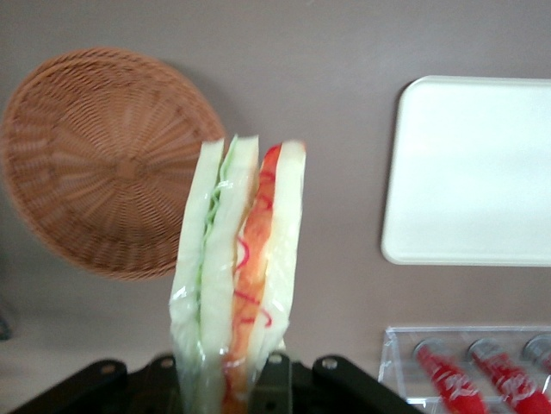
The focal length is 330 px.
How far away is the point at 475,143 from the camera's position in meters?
0.466

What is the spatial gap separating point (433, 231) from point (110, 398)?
499 mm

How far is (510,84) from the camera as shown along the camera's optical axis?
44.4 cm

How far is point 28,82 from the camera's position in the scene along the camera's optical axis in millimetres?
381

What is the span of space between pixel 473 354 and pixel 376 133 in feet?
1.335

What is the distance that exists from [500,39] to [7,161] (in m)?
0.644

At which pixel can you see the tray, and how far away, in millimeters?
(469, 168), 476 millimeters

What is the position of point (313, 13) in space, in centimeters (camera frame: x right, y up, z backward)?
(4.5, 24.9, -41.8)

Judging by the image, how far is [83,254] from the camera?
1.522ft

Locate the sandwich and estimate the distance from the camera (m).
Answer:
[242, 260], 0.117 m

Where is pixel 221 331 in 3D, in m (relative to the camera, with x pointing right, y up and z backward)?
(-0.019, -0.040, -0.110)

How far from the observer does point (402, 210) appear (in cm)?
49.3

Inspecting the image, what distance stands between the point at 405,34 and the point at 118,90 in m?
0.375

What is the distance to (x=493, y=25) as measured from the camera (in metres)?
0.424

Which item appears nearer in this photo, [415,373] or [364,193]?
[364,193]

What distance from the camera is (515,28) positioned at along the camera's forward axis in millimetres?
426

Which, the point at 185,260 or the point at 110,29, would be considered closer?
the point at 185,260

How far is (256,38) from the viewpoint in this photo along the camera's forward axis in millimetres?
425

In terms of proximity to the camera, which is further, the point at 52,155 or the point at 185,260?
the point at 52,155
